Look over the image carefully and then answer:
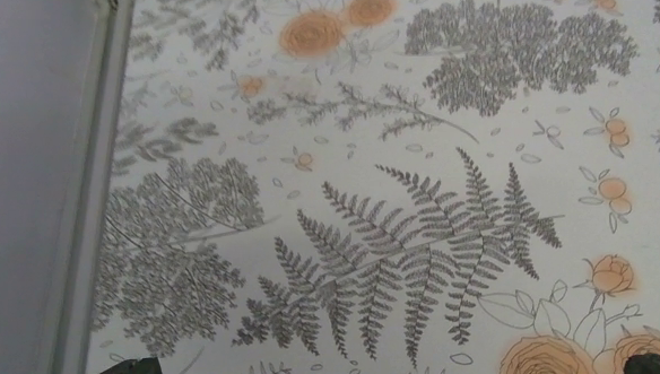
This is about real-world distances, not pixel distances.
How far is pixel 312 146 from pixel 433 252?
89mm

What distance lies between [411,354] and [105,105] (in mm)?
258

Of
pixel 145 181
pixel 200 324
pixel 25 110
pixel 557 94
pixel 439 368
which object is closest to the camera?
pixel 439 368

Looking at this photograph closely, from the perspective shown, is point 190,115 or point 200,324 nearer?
point 200,324

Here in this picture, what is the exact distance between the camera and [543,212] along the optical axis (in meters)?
0.222

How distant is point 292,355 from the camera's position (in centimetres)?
21.5

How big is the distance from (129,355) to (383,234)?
13.0 cm

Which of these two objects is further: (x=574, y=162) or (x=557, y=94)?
(x=557, y=94)

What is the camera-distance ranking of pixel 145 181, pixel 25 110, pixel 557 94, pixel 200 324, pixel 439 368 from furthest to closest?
pixel 25 110, pixel 145 181, pixel 557 94, pixel 200 324, pixel 439 368

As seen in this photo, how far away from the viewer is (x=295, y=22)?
1.048 feet

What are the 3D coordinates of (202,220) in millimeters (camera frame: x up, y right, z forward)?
(-18, -64, 259)

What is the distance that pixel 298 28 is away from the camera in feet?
1.036

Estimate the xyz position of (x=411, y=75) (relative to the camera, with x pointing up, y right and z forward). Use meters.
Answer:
(0.064, 0.048, 0.279)

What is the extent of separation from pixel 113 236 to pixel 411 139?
0.164 metres

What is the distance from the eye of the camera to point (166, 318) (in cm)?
23.7

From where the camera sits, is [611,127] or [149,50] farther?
[149,50]

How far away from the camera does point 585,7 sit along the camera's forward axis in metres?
0.279

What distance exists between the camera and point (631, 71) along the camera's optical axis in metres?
0.250

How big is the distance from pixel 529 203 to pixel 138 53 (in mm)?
261

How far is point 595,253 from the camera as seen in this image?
20.7 centimetres

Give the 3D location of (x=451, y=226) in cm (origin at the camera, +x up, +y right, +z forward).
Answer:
(-1.9, 5.8, 22.9)

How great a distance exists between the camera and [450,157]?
0.811 feet

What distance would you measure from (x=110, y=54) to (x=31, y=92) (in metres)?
0.076
